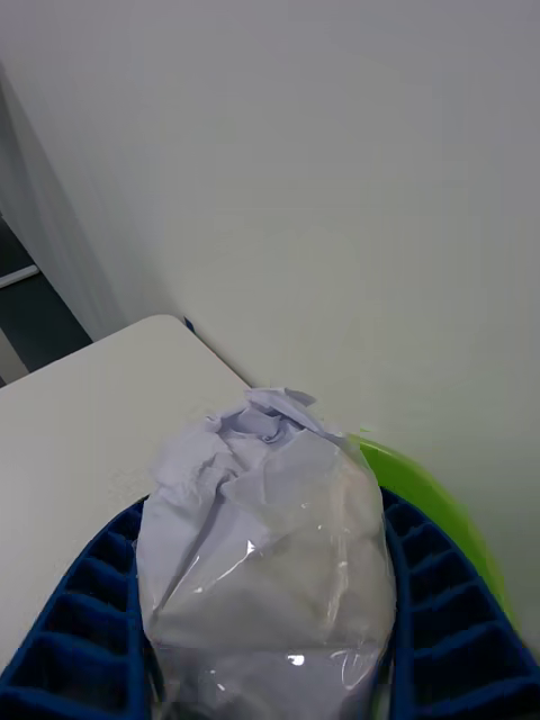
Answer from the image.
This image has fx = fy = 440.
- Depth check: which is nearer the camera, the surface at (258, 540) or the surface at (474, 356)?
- the surface at (258, 540)
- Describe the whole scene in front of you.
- My two blue ribbed fingers are around a crumpled white item with clear, shiny plastic over it. A white surface with a rounded corner is on the left, and a bright green curved rim shows behind the right finger. A plain pale wall fills most of the background.
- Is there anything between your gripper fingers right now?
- Yes, there is.
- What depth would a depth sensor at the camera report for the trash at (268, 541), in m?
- about 0.084 m
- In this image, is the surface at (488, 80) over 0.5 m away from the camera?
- no
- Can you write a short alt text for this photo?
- Blue ribbed gripper fingers hold a crumpled white bundle with shiny clear plastic beside a white surface.
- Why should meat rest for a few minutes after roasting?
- Resting helps the meat hold on to its juices when it is sliced.
